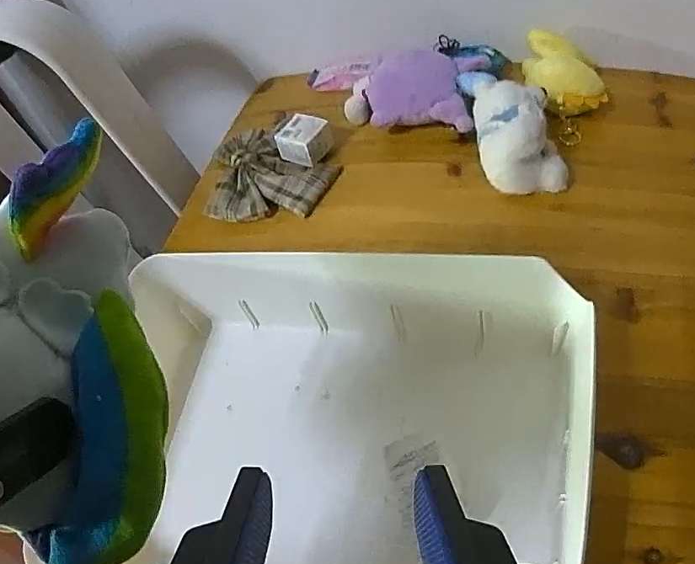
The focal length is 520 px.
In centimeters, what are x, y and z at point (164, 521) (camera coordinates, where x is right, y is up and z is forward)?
(-13.1, -16.7, 32.3)

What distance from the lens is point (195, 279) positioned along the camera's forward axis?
373mm

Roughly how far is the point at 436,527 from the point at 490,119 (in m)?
0.381

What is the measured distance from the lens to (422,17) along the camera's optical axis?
21.14 inches

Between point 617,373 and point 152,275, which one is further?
point 152,275

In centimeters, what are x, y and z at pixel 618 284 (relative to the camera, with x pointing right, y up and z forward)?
(20.0, 0.2, 34.7)

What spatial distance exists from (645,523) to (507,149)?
0.939ft

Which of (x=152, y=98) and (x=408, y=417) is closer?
(x=408, y=417)

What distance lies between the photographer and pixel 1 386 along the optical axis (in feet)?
0.396

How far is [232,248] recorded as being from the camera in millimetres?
470

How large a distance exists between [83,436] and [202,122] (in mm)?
707

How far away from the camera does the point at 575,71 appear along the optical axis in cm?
43.4

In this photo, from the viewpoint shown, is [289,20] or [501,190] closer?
[501,190]

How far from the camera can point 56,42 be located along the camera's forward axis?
0.406 metres

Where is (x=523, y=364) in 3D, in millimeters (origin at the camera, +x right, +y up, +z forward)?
(116, -53, 325)

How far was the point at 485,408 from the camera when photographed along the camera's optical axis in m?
0.316

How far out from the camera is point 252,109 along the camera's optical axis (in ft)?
2.019

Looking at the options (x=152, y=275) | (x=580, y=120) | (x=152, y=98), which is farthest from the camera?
(x=152, y=98)

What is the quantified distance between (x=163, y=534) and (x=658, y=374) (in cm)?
35.9

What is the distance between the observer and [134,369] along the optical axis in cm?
13.4

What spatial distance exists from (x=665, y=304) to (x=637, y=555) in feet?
0.588

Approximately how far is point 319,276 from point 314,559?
0.590 ft

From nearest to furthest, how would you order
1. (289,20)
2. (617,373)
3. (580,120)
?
(617,373) → (580,120) → (289,20)
